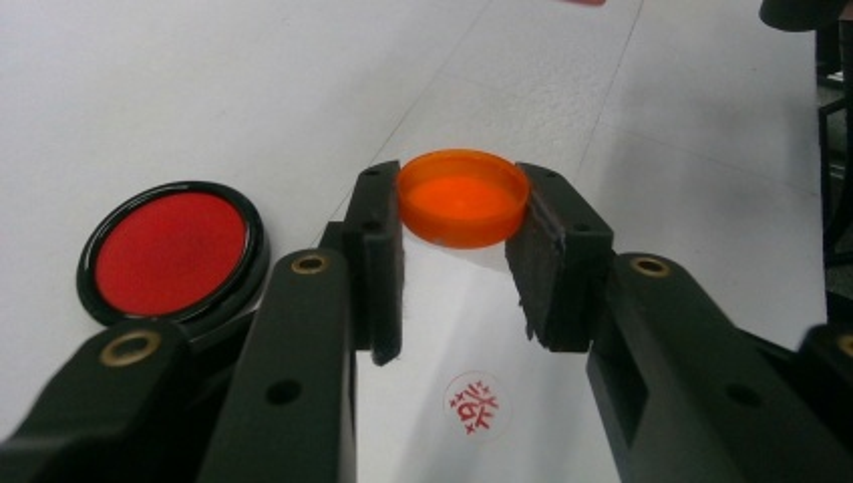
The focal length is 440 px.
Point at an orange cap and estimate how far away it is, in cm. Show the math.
Pixel: (463, 198)
Edge pixels: (399, 199), (528, 199)
Size in pixels = 528 - 399 = 129 px
Physical size ≈ 2.5 cm
Distance = focal length * physical size / size in pixels = 440 * 2.5 / 129 = 8.5 cm
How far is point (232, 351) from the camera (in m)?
0.069
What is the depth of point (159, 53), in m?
0.255
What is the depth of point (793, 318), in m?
0.172
